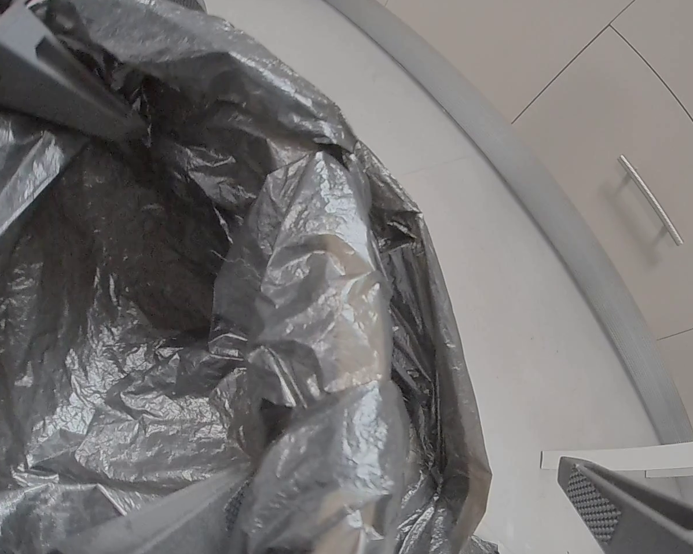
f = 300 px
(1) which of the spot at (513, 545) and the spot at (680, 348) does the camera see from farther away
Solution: the spot at (680, 348)
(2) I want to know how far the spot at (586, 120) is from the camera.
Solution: ~0.324 meters
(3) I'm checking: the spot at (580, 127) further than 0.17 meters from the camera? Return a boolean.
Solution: true
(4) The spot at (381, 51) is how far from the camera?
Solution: ~0.624 meters
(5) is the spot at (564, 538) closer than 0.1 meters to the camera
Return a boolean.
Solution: false
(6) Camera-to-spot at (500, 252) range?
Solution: ~0.446 meters
